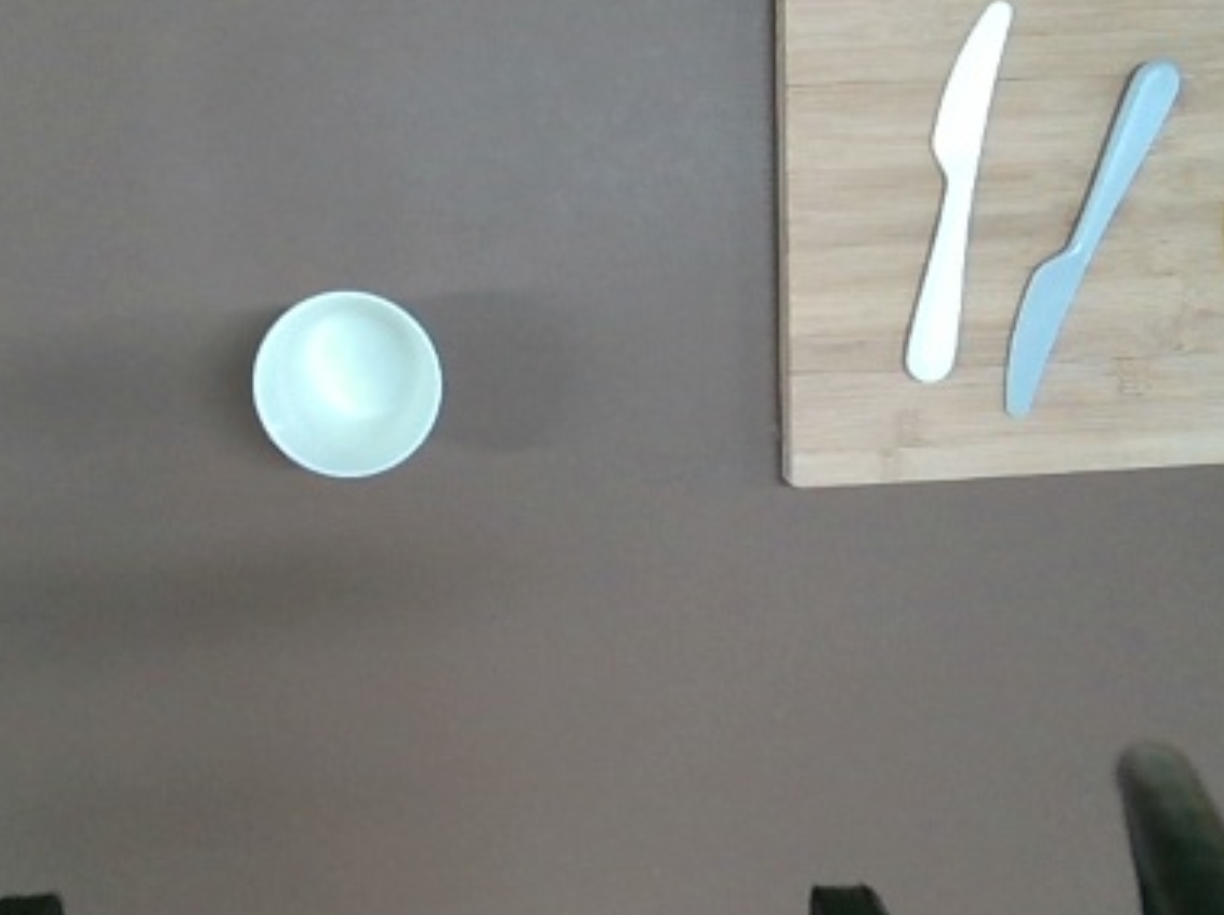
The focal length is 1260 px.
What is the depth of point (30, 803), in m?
0.618
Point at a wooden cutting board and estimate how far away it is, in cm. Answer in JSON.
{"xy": [1180, 365], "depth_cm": 59.9}
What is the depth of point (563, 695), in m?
0.624
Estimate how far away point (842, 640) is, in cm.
62.6
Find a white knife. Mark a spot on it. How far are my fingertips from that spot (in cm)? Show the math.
Where the fingertips would meet: at (437, 906), depth ≈ 16.4 cm
White knife: at (962, 105), depth ≈ 57.0 cm
Ahead = object depth - fingertip depth = 57.0 - 16.4 = 40.6 cm
Right of the fingertips ≈ 21.2 cm
Down from the fingertips ≈ -21.7 cm
Total distance = √(ahead² + right² + down²) = √(40.6² + 21.2² + (-21.7)²) = 50.7 cm
